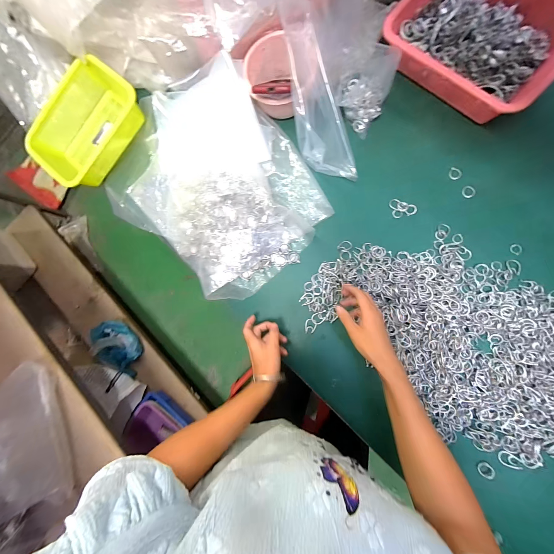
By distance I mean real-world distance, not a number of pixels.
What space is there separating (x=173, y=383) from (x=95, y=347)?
0.371m

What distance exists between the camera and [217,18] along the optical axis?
0.411 m

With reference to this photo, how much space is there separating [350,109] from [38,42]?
2.418 ft

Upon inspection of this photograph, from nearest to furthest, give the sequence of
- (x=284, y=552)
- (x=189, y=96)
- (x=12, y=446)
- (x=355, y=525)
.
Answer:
(x=284, y=552) → (x=355, y=525) → (x=189, y=96) → (x=12, y=446)

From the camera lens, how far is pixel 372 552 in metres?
0.173

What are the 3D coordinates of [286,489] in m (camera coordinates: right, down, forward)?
(0.008, 0.171, 0.189)

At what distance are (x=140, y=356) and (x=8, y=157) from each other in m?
1.601

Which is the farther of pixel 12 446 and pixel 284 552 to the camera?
pixel 12 446

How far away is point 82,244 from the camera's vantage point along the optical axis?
1382 millimetres

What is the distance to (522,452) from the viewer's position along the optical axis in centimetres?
42.0

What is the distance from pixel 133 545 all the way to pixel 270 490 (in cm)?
9.4

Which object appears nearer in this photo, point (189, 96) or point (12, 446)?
point (189, 96)

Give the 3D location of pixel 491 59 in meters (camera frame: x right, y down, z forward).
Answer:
(0.411, -0.417, 0.450)

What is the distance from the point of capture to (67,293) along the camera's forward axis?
112.9 cm

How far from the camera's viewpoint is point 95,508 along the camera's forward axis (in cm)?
15.1

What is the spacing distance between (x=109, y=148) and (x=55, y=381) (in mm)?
683

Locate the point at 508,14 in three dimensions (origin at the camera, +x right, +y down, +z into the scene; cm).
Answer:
(44.7, -50.6, 45.3)

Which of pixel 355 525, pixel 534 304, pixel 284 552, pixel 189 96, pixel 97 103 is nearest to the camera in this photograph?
pixel 284 552

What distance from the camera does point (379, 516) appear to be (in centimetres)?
19.9

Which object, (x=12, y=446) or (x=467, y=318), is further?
(x=12, y=446)

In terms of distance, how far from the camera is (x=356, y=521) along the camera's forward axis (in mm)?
185

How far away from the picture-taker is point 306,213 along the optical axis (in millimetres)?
512

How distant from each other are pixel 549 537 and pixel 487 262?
1.594 ft
